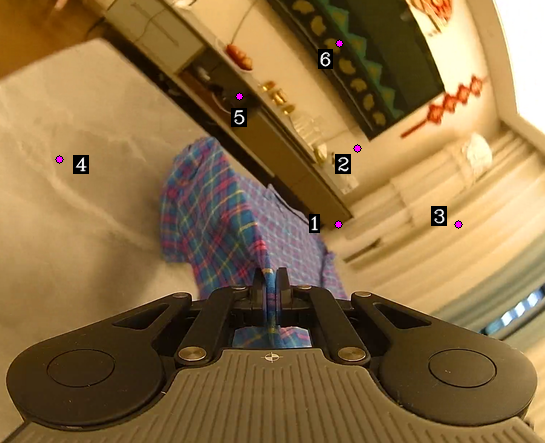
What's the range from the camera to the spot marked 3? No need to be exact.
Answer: 6 feet
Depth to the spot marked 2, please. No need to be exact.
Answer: 7 feet
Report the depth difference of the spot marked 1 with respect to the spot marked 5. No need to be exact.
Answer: 2 feet
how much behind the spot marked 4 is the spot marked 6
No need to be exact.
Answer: 4 feet
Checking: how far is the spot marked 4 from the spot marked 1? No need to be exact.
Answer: 7 feet
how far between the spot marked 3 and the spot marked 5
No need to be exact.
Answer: 7 feet
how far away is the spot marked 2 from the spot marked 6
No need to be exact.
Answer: 3 feet
